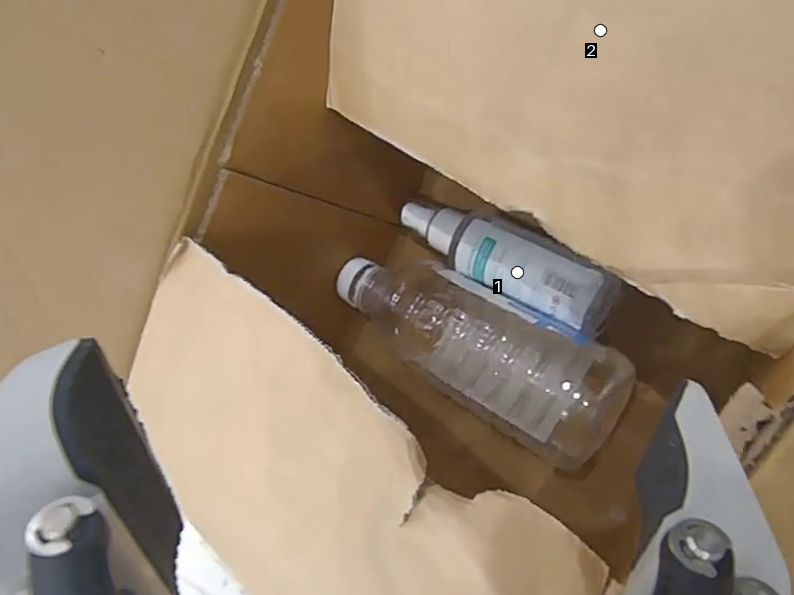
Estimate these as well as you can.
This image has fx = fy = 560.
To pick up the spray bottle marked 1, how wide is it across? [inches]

A gripper closing on the spray bottle marked 1 needs an opening of about 1.6 inches.

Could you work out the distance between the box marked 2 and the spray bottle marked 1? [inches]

The distance separating the box marked 2 and the spray bottle marked 1 is roughly 5.3 inches.

